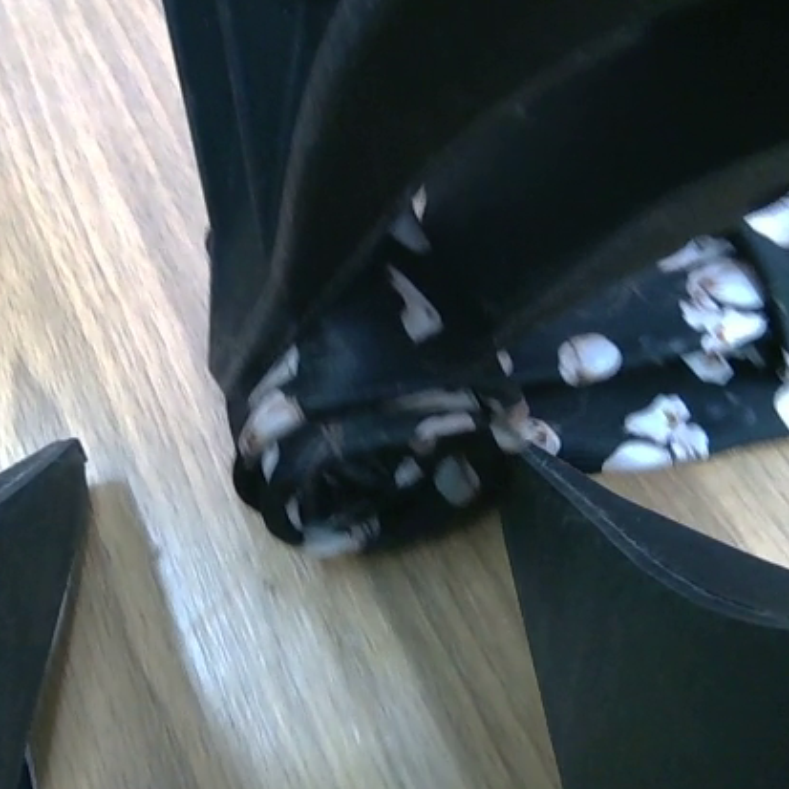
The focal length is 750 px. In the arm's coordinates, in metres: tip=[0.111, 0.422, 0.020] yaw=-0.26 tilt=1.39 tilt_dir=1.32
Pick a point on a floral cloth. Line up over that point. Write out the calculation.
Floral cloth: pixel (776, 327)
Going straight down, the gripper lands at: (286, 458)
Error right in the picture ~ 0.099 m
Error up in the picture ~ 0.021 m
Picture right, in the arm's axes = (cos(yaw), sin(yaw)) = (cos(-0.26), sin(-0.26)) = (0.966, -0.257)
Picture up, in the arm's axes = (-sin(yaw), cos(yaw)) = (0.257, 0.966)
Move = error right * picture right + error up * picture up = 0.099 * (0.966, -0.257) + 0.021 * (0.257, 0.966) = (0.101, -0.005) m
Target = tip + move = (0.111, 0.422) + (0.101, -0.005) = (0.212, 0.417) m
Distance to move = sqrt(0.101**2 + (-0.005)**2) = 0.101 m
Lined up already (within 0.02 m)? 0.101 >= 0.02, so no
